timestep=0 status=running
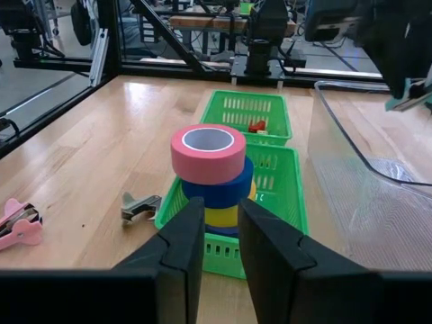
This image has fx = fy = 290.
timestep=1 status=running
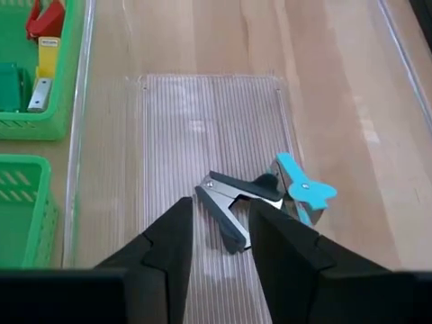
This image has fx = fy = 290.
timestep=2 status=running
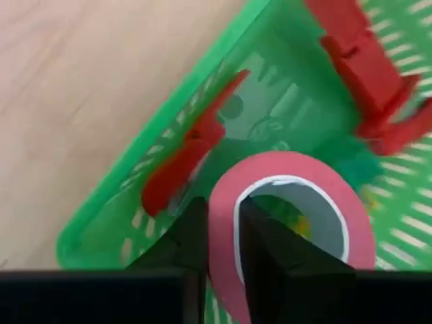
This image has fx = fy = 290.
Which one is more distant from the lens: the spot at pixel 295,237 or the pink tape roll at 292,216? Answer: the pink tape roll at 292,216
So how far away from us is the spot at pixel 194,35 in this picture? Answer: around 0.130 m
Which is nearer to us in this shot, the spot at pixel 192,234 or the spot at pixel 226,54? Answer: the spot at pixel 192,234
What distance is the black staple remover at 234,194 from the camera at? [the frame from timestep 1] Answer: around 0.200 m
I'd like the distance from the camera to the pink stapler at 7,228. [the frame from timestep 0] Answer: around 0.250 m
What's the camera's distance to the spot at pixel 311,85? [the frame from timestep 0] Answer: around 0.694 m
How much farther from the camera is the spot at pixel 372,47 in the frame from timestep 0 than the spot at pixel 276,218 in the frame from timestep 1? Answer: 0.230 m
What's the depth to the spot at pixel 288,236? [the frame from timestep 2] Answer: around 0.075 m
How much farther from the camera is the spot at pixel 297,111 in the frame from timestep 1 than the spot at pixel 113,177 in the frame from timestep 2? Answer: 0.127 m
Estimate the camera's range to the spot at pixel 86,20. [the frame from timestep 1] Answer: around 0.248 m
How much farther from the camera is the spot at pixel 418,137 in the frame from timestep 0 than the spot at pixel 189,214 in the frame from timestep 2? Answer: 0.415 m
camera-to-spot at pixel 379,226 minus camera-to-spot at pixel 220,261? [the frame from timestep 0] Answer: around 0.085 m
